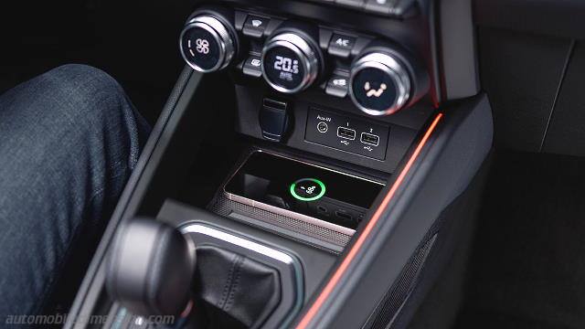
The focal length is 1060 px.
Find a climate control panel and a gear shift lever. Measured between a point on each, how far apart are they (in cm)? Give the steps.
Climate control panel: pixel (304, 58), depth ≈ 80.3 cm
Gear shift lever: pixel (151, 269), depth ≈ 70.7 cm
Gap across the image ≈ 18.3 cm
Depth gap = 80.3 - 70.7 = 9.6 cm
Total distance = √(gap across the image² + depth gap²) = √(18.3² + 9.6²) = 20.7 cm
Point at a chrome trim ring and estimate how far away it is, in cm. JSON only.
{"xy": [388, 69], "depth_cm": 77.8}
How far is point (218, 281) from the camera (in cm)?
85.3
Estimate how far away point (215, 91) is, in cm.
93.5
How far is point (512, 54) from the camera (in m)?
0.84
